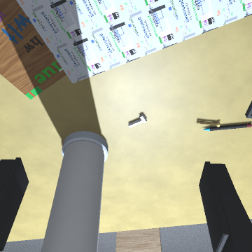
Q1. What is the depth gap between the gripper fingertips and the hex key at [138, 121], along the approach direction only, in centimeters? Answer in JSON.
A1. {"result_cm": 30.4}

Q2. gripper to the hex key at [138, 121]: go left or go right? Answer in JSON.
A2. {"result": "right"}

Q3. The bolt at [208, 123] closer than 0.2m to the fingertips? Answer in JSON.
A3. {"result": false}

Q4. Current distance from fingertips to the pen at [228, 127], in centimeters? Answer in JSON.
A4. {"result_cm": 42.5}

